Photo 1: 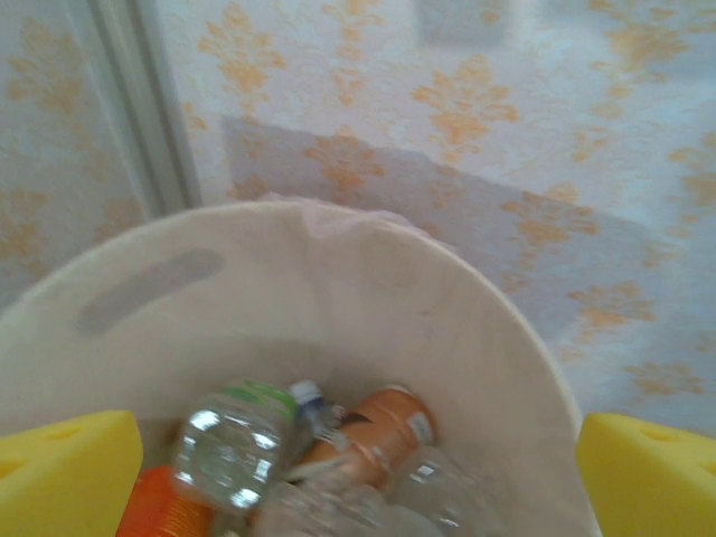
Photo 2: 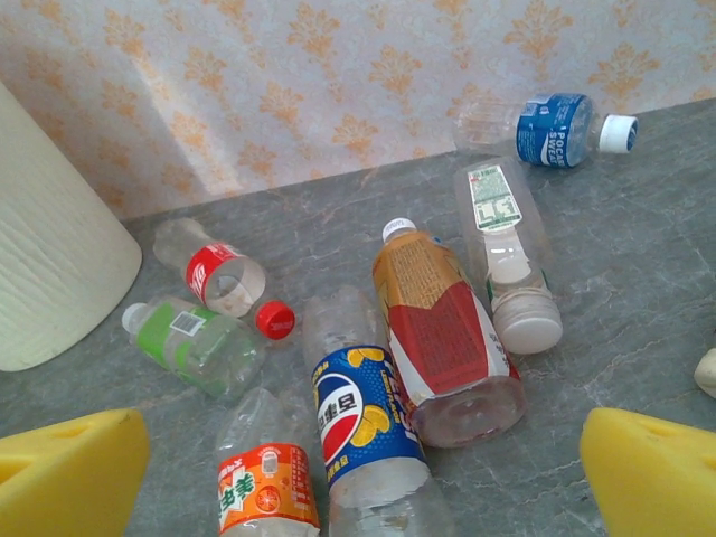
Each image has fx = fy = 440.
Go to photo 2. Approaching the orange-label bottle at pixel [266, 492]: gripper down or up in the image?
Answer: down
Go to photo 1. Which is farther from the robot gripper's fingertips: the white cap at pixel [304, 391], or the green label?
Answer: white cap
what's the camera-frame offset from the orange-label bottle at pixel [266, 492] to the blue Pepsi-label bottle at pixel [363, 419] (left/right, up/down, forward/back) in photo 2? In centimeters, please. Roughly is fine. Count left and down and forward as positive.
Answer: (-5, -4, +0)
